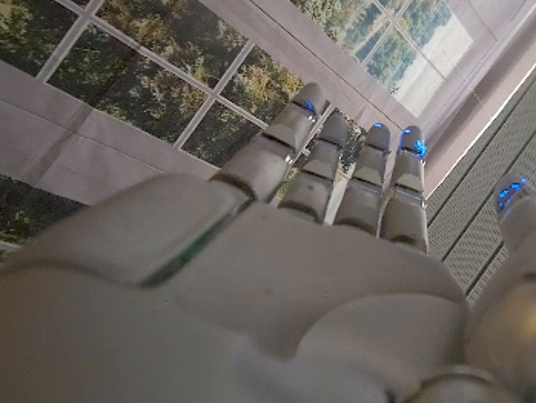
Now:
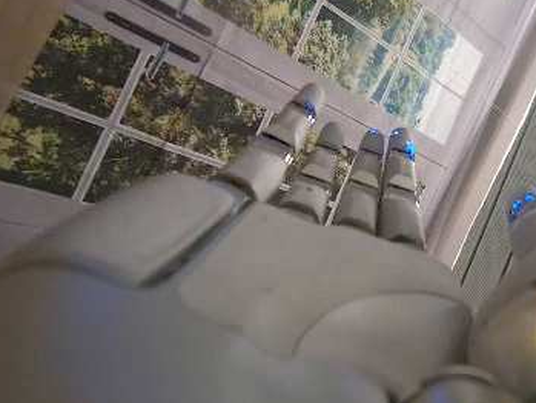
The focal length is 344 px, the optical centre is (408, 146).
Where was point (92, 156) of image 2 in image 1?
[63, 40]
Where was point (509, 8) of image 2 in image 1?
[509, 1]
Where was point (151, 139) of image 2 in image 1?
[126, 39]
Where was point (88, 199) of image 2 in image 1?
[52, 81]
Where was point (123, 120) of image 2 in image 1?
[100, 13]
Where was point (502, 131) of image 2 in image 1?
[475, 119]
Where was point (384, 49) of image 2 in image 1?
[378, 11]
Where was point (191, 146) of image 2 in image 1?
[165, 56]
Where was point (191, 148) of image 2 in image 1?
[165, 58]
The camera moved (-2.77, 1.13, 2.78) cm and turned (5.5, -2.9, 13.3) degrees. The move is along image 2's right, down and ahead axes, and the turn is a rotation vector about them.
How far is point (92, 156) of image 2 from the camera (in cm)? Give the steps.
Same point in image 1: (63, 40)
Lens distortion: small, but non-square pixels can throw off triangulation
Estimated depth ≈ 51.7 cm
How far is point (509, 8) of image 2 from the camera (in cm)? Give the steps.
Same point in image 1: (509, 1)
Lens distortion: small, but non-square pixels can throw off triangulation
Estimated depth ≈ 86.2 cm
